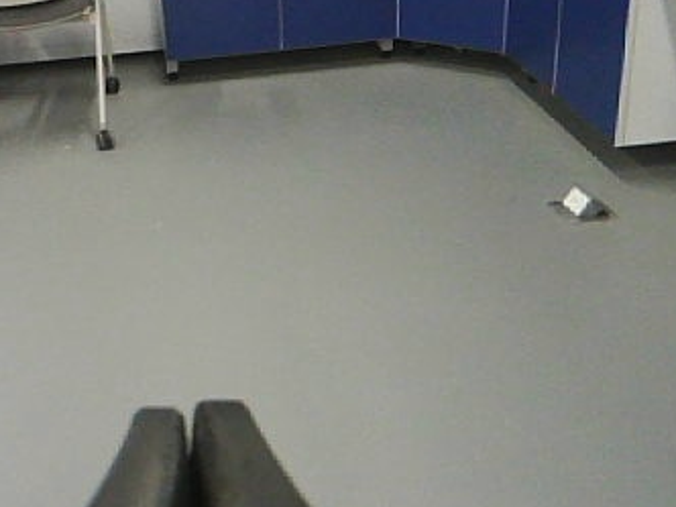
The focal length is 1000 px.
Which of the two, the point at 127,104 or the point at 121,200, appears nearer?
the point at 121,200

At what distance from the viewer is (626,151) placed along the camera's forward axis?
8.715 feet

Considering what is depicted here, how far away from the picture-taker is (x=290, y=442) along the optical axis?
64.94 inches

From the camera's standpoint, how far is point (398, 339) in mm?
1920

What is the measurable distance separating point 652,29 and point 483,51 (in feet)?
2.79

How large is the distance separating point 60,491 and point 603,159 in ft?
5.39

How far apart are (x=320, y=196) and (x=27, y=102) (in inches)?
49.60

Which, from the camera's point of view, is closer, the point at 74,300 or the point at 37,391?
the point at 37,391

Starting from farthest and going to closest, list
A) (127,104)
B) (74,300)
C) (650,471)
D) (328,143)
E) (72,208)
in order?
(127,104) → (328,143) → (72,208) → (74,300) → (650,471)

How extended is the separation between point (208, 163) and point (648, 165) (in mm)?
1089

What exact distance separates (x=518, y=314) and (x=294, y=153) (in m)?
0.95

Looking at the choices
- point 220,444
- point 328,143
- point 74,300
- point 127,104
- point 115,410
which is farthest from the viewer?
point 127,104

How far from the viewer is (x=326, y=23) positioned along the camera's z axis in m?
3.31

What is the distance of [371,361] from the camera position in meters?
1.85

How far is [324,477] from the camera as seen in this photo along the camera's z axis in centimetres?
157.9

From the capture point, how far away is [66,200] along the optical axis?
2.50 meters

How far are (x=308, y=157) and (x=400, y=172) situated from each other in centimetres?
26.1

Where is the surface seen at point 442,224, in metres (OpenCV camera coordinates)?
(0.232, -0.065, 2.323)

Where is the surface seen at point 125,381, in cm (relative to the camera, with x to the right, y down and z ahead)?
(-38.4, 23.4, 180.1)

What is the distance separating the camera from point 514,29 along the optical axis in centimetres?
306.5

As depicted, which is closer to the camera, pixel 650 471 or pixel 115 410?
pixel 650 471

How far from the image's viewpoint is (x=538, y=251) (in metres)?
2.20

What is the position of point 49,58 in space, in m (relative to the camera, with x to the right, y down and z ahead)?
(-1.019, -0.697, 3.465)
